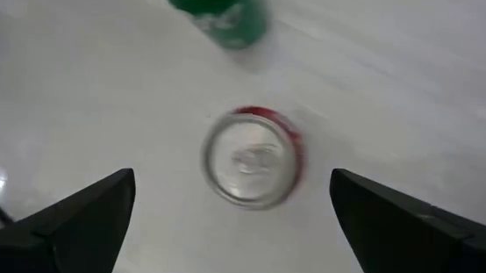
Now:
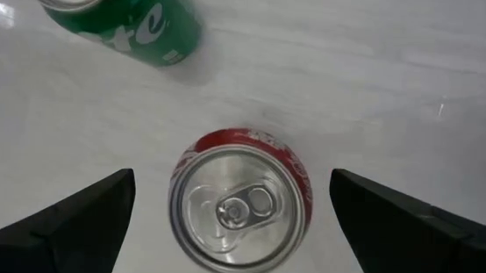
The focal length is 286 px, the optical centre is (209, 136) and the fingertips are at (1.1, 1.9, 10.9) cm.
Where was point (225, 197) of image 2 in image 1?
[243, 150]
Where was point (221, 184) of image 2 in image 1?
[244, 141]
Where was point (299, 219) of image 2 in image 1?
[289, 180]
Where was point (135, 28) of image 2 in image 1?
[218, 16]
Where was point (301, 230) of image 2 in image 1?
[288, 187]
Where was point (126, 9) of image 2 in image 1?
[217, 2]
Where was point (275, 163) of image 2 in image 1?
[285, 138]
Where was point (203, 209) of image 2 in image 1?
[226, 153]
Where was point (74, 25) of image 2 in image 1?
[177, 4]
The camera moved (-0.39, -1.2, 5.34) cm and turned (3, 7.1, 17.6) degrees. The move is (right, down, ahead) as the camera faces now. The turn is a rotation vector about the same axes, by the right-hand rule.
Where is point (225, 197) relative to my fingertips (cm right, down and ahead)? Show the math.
Match in image 1: (243, 150)
Lens distortion: small
With the camera's turn undone = (243, 150) rotated by (-3, -7.1, -17.6) degrees = (213, 159)
Shift in y = 159 − 197 = -38 px
Pixels from centre = 159 − 136 = 23 px
Depth = (focal length × move down − pixels from centre × move ahead) / shift = (286 × (-1.2) − 23 × 5.34) / (-38) = (-343.2 − 122.82) / (-38) = -466.02 / (-38) = 12.3 cm
Right of the camera = (x − centre x) × depth / focal length = (225 − 209) × 12.3 / 286 = 0.7 cm
Down from the camera = (y − centre y) × depth / focal length = (197 − 136) × 12.3 / 286 = 2.6 cm
From the fingertips = (right, down, depth) − fingertips = (0.7, 2.6, 12.3) − (1.1, 1.9, 10.9) = (-0.4, 0.7, 1.4) cm
Would the fingertips close on that exact spot? maybe
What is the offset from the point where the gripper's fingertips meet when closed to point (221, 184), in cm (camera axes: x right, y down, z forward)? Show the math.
Match in image 1: (244, 141)
Lens distortion: small
With the camera's turn undone = (244, 141) rotated by (-3, -7.1, -17.6) degrees = (211, 150)
Shift in y = 150 − 184 = -34 px
Pixels from centre = 150 − 136 = 14 px
Depth = (focal length × move down − pixels from centre × move ahead) / shift = (286 × (-1.2) − 14 × 5.34) / (-34) = (-343.2 − 74.76) / (-34) = -417.96 / (-34) = 12.3 cm
Right of the camera = (x − centre x) × depth / focal length = (221 − 209) × 12.3 / 286 = 0.5 cm
Down from the camera = (y − centre y) × depth / focal length = (184 − 136) × 12.3 / 286 = 2.1 cm
From the fingertips = (right, down, depth) − fingertips = (0.5, 2.1, 12.3) − (1.1, 1.9, 10.9) = (-0.6, 0.2, 1.4) cm
Would the fingertips close on that exact spot? maybe
